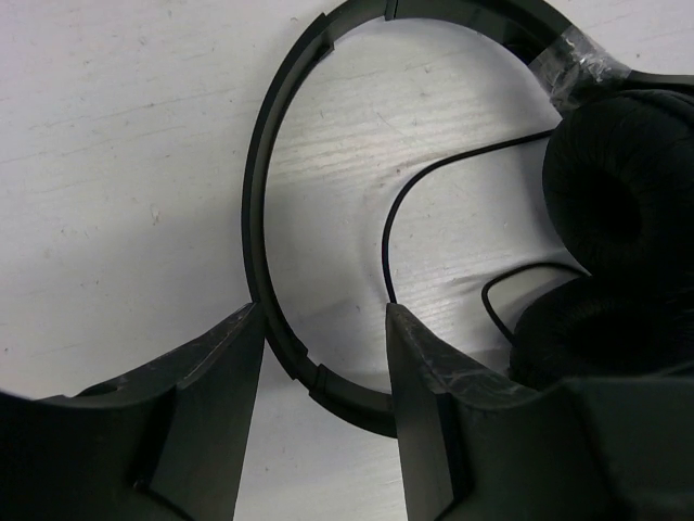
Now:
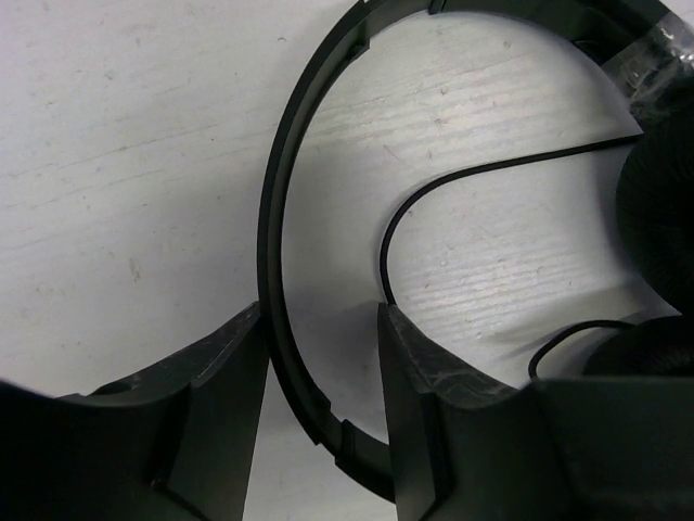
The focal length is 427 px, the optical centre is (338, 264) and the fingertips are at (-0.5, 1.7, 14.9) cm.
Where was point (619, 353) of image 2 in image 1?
[548, 305]
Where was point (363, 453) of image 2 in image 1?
[333, 388]
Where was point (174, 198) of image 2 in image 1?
[194, 151]
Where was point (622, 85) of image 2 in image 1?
[544, 82]
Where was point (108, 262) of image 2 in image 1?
[131, 206]
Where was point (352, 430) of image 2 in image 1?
[326, 371]
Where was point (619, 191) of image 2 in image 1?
[544, 174]
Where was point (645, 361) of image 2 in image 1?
[567, 313]
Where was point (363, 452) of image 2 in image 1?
[333, 387]
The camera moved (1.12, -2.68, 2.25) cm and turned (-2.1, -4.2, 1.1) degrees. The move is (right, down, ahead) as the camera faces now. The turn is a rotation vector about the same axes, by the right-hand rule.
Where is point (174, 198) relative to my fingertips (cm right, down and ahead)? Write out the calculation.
Same point in image 1: (194, 151)
Lens distortion: small
Without the rotation = (194, 151) rotated by (2.1, 4.2, -1.1) degrees = (225, 139)
Disparity in y = 139 − 198 = -59 px
Pixels from centre = 139 − 264 = -125 px
Depth = (focal length × move down − pixels from centre × move ahead) ÷ disparity = (427 × (-2.68) − (-125) × 2.25) ÷ (-59) = (-1144.36 − (-281.25)) ÷ (-59) = -863.11 ÷ (-59) = 14.6 cm
Right of the camera = (x − centre x) × depth ÷ focal length = (174 − 338) × 14.6 ÷ 427 = -5.6 cm
Down from the camera = (y − centre y) × depth ÷ focal length = (198 − 264) × 14.6 ÷ 427 = -2.3 cm
From the fingertips = (right, down, depth) − fingertips = (-5.6, -2.3, 14.6) − (-0.5, 1.7, 14.9) = (-5.1, -4.0, -0.3) cm
Is that point where the fingertips would close? no
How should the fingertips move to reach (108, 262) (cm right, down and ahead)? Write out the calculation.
Same point in image 1: (131, 206)
Lens distortion: small
Without the rotation = (131, 206) rotated by (2.1, 4.2, -1.1) degrees = (166, 196)
Disparity in y = 196 − 262 = -66 px
Pixels from centre = 196 − 264 = -68 px
Depth = (focal length × move down − pixels from centre × move ahead) ÷ disparity = (427 × (-2.68) − (-68) × 2.25) ÷ (-66) = (-1144.36 − (-153)) ÷ (-66) = -991.36 ÷ (-66) = 15.0 cm
Right of the camera = (x − centre x) × depth ÷ focal length = (108 − 338) × 15.0 ÷ 427 = -8.1 cm
Down from the camera = (y − centre y) × depth ÷ focal length = (262 − 264) × 15.0 ÷ 427 = -0.1 cm
From the fingertips = (right, down, depth) − fingertips = (-8.1, -0.1, 15.0) − (-0.5, 1.7, 14.9) = (-7.6, -1.8, 0.1) cm
Is that point where the fingertips would close? no
